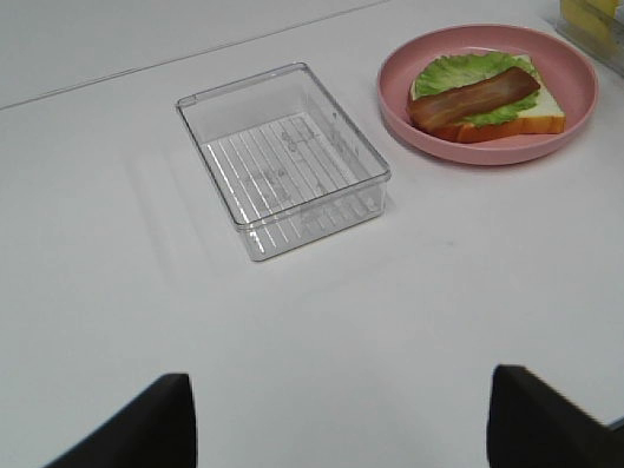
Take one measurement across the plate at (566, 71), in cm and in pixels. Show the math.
Physical size ≈ 20.4 cm
Opposite edges: (378, 94), (597, 94)
Size in pixels = 597 - 378 = 219 px
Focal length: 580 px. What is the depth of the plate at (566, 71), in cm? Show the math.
Depth = focal length × physical size / size in pixels = 580 × 20.4 / 219 = 54.0 cm
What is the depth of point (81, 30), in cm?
74.7
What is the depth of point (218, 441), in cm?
37.7
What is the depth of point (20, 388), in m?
0.41
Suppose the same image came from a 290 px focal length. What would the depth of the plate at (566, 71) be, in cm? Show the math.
Depth = focal length × physical size / size in pixels = 290 × 20.4 / 219 = 27.0 cm
